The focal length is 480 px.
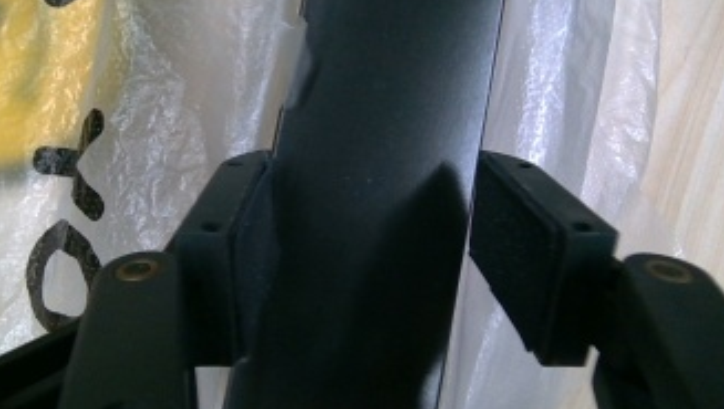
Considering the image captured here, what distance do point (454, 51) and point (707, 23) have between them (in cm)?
14.1

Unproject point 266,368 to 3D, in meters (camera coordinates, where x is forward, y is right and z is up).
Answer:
(0.094, -0.019, -0.032)

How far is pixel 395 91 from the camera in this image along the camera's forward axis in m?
0.101

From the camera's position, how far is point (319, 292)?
96 millimetres

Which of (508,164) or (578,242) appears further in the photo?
(508,164)

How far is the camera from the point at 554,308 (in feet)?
0.266

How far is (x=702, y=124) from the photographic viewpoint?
18.3cm

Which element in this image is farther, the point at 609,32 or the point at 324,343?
the point at 609,32

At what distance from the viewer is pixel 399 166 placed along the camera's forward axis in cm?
10.0

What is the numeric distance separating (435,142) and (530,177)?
0.066ft

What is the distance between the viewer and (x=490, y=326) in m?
0.171

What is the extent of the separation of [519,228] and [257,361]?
0.056 meters

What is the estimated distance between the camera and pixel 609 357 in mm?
78

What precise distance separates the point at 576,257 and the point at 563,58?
123mm

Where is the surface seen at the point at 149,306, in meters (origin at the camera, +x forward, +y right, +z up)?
(0.066, -0.030, -0.014)

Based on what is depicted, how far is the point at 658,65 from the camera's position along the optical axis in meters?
0.181

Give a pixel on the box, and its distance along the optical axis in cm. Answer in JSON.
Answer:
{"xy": [381, 147], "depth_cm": 10.0}

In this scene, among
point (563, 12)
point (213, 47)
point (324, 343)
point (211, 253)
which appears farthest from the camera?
point (563, 12)
